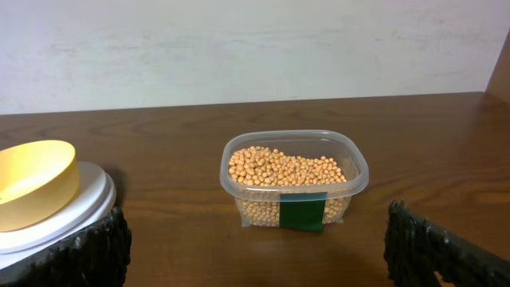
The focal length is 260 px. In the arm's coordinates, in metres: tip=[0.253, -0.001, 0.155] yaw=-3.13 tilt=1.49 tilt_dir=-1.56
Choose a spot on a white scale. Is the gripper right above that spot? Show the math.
White scale: pixel (25, 240)
Going straight down, the gripper lands: below the image
Gap right in the image ≈ -0.240 m
Gap up in the image ≈ 0.112 m
Image right, in the arm's axes = (cos(yaw), sin(yaw)) = (cos(-3.13), sin(-3.13)) = (-1.000, -0.012)
Image up, in the arm's axes = (-sin(yaw), cos(yaw)) = (0.012, -1.000)
Move = gap right × image right + gap up × image up = -0.240 × (-1.000, -0.012) + 0.112 × (0.012, -1.000) = (0.241, -0.109) m
Goal = tip + move = (0.253, -0.001) + (0.241, -0.109) = (0.494, -0.110) m
Distance to move = √(0.241² + (-0.109)²) = 0.265 m
Lined up (within 0.02 m)? 0.265 ≥ 0.02, so no
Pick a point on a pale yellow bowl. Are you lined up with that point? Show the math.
Pale yellow bowl: pixel (30, 179)
Going straight down, the gripper lands: below the image
Gap right in the image ≈ -0.284 m
Gap up in the image ≈ 0.188 m
Image right, in the arm's axes = (cos(yaw), sin(yaw)) = (cos(-3.13), sin(-3.13)) = (-1.000, -0.012)
Image up, in the arm's axes = (-sin(yaw), cos(yaw)) = (0.012, -1.000)
Move = gap right × image right + gap up × image up = -0.284 × (-1.000, -0.012) + 0.188 × (0.012, -1.000) = (0.286, -0.185) m
Goal = tip + move = (0.253, -0.001) + (0.286, -0.185) = (0.539, -0.186) m
Distance to move = √(0.286² + (-0.185)²) = 0.341 m
Lined up (within 0.02 m)? 0.341 ≥ 0.02, so no
